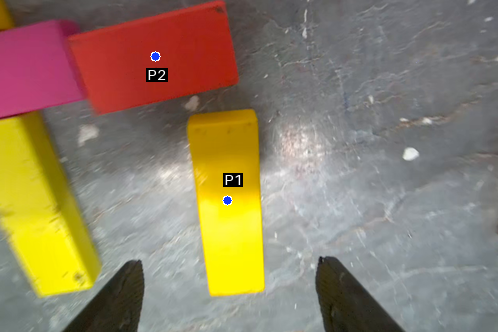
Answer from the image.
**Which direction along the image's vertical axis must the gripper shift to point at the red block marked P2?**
The gripper should go up.

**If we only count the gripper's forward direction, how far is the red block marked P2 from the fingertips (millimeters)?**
It's 38 millimeters.

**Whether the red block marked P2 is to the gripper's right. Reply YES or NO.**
NO

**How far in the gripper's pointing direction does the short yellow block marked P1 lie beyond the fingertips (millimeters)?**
32 millimeters ahead.

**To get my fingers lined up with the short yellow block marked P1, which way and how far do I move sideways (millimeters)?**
It comes to 1 millimeter to the left.

